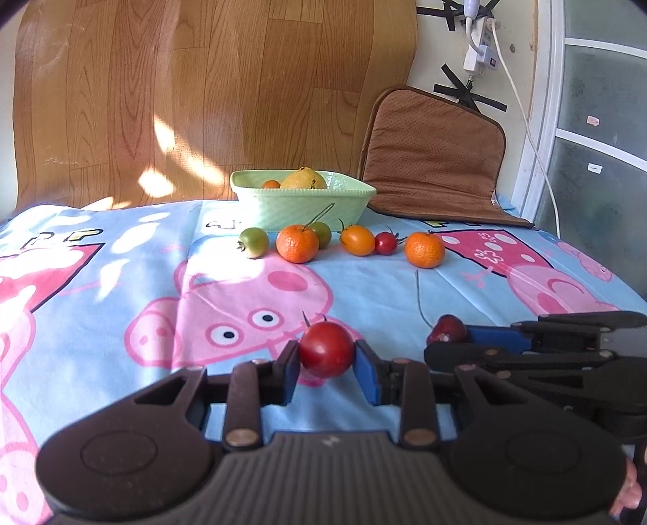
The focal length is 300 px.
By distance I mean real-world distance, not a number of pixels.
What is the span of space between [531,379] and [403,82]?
558mm

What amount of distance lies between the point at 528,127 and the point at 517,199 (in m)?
0.303

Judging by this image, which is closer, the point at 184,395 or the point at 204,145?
the point at 184,395

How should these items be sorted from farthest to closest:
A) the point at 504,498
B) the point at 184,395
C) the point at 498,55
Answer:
the point at 498,55 > the point at 184,395 > the point at 504,498

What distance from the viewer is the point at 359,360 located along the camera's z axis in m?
0.133

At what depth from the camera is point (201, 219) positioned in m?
0.361

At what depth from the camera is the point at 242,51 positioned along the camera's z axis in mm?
364

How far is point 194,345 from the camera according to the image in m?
0.171

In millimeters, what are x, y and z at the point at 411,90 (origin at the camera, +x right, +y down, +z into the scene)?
(154, -358, 481)

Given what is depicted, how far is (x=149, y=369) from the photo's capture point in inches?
5.80

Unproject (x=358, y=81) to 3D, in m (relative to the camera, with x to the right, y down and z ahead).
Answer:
(0.049, -0.346, 0.449)

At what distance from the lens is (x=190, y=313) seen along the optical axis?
0.644 feet

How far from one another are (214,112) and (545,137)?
77.3 cm

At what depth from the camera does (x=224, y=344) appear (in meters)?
0.178

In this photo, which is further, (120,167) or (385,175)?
(385,175)

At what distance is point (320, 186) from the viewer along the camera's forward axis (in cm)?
39.8

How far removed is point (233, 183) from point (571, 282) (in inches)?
18.71
